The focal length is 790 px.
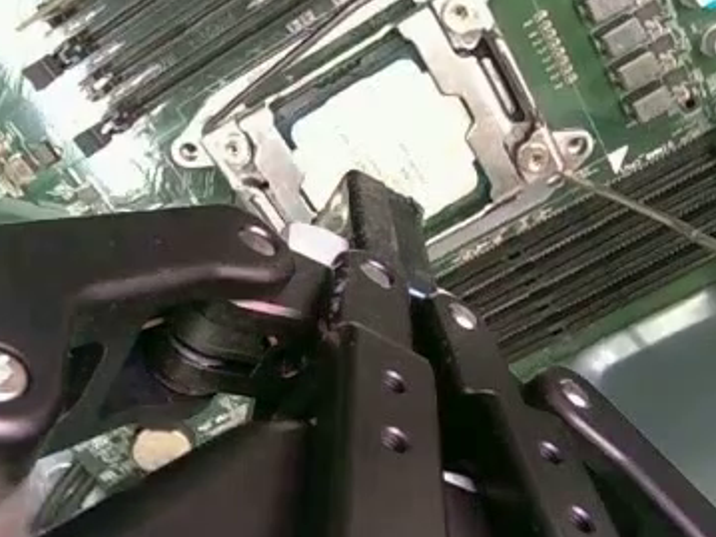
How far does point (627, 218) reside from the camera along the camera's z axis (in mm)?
239

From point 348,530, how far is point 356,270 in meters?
0.060

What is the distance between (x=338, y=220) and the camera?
6.28 inches

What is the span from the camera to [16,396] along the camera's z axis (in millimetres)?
67

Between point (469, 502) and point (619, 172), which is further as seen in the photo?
point (619, 172)

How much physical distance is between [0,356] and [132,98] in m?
0.158

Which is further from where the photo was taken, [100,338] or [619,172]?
[619,172]

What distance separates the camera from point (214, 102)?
21.8cm

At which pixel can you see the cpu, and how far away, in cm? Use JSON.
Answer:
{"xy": [381, 146], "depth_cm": 21.9}

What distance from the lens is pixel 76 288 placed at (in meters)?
0.083

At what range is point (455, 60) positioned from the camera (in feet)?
0.692

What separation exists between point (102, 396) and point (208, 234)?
0.084 ft

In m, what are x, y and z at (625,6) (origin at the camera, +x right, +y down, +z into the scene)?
(0.071, -0.069, 0.212)

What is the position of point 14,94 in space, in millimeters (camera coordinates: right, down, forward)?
(-96, -49, 214)

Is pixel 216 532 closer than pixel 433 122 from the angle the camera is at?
Yes

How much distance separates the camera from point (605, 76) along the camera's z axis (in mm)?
222

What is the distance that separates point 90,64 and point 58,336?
15.2 cm

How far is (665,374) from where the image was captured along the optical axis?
0.787ft
